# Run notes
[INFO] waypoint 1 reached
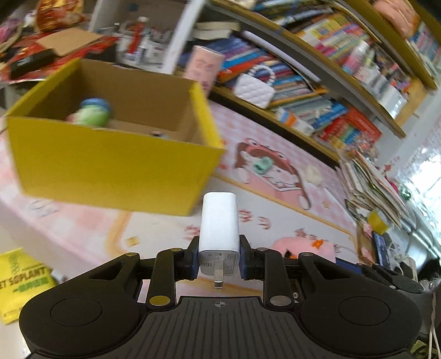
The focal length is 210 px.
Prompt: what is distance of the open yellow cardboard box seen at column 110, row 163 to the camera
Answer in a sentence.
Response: I'd say 18.8 cm.

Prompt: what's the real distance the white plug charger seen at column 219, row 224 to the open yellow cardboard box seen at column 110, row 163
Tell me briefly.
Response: About 13.5 cm apart.

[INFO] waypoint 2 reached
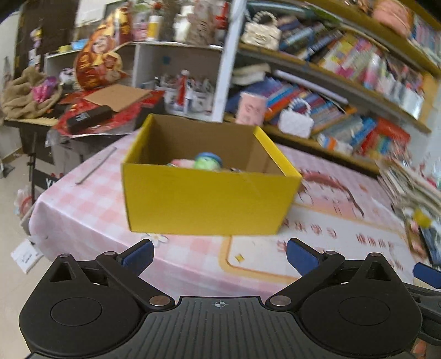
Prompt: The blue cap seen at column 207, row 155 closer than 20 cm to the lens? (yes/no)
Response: no

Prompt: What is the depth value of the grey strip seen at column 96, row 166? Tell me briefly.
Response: 41.5 cm, roughly.

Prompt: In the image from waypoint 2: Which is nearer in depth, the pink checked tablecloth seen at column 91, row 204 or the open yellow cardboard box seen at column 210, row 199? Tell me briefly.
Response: Closer: the open yellow cardboard box

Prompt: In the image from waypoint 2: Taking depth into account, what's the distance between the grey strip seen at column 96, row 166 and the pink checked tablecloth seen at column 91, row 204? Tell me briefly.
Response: Approximately 13.6 cm.

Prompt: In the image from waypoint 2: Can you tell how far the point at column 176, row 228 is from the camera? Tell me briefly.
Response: 30.5 cm.

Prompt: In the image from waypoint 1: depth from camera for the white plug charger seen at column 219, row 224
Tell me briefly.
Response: Somewhere near 13.2 cm.

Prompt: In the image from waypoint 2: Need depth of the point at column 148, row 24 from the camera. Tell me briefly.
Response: Somewhere near 65.2 cm.

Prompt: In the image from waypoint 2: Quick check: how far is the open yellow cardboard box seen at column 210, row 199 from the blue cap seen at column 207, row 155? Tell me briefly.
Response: Just about 7.0 cm.

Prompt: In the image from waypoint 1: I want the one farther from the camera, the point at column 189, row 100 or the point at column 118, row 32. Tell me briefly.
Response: Probably the point at column 118, row 32.

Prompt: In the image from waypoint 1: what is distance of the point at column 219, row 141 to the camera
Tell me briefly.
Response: 22.3 cm.

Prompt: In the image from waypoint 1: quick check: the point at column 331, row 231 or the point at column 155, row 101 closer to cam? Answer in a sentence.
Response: It looks like the point at column 155, row 101 is nearer.

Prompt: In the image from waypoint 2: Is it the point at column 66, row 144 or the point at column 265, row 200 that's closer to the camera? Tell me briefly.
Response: Looks like the point at column 265, row 200.

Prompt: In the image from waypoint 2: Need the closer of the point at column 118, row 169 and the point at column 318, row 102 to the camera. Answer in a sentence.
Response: It's the point at column 118, row 169.

